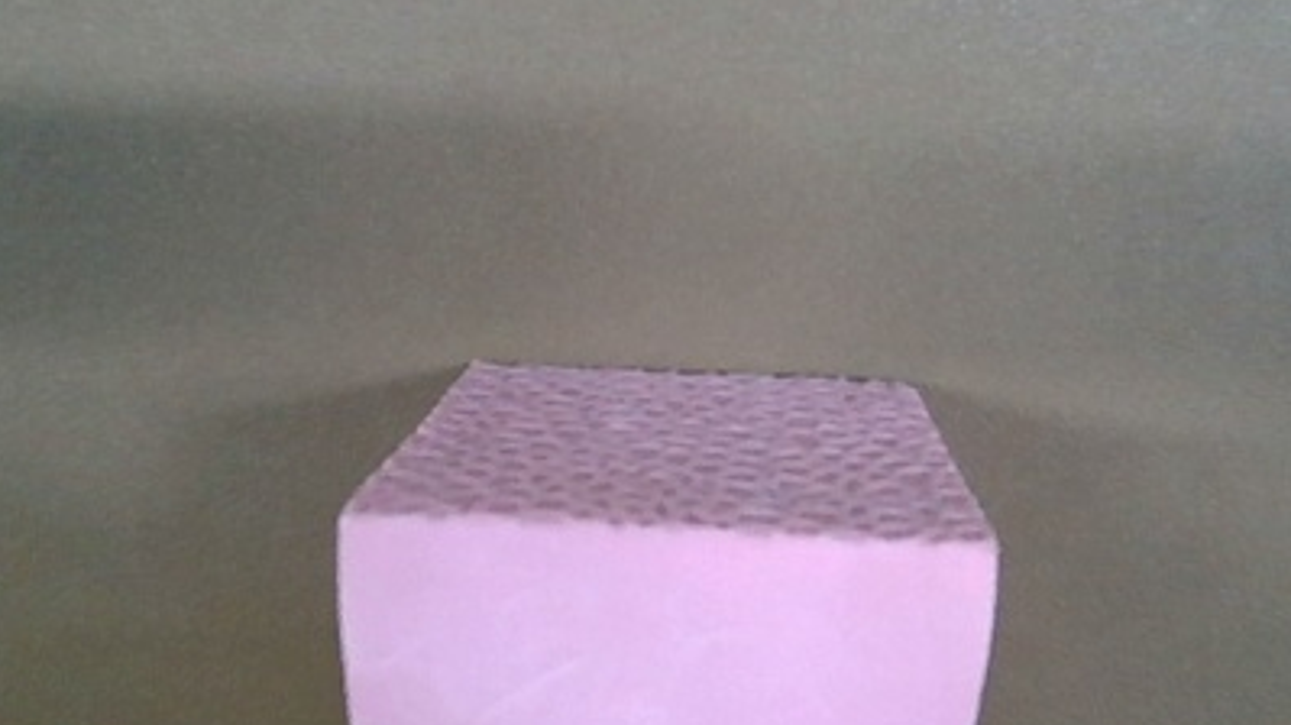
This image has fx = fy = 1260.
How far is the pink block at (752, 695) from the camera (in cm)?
11.5
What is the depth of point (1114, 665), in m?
0.18
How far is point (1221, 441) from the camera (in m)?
0.18
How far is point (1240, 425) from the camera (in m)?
0.18
